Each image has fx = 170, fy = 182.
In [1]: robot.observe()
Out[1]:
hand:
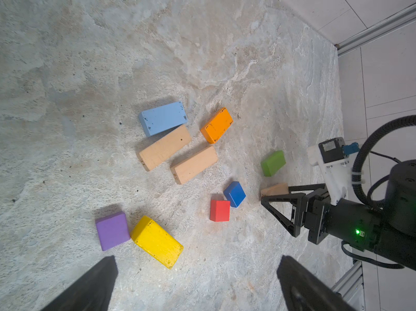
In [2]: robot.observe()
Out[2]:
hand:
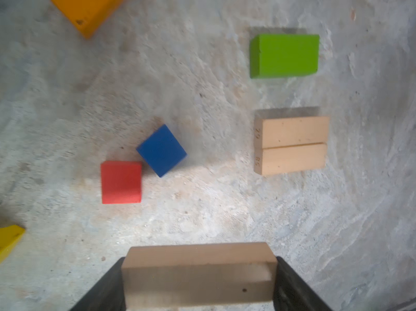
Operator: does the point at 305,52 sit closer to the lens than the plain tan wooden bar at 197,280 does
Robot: no
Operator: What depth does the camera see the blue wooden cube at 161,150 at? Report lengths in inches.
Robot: 5.4
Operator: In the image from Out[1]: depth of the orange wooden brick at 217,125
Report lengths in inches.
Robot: 11.1
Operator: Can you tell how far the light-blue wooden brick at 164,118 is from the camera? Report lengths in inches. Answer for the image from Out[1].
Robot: 9.0
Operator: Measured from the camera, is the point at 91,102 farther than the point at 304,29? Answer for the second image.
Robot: no
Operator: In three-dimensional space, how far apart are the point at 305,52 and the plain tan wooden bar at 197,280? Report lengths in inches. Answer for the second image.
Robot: 7.4
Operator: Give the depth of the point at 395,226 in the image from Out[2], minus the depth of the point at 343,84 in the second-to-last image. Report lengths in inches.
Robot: -17.0
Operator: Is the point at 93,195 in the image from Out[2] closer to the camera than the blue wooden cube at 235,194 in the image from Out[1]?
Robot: yes
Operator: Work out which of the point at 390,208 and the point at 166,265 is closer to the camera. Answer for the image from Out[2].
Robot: point at 166,265
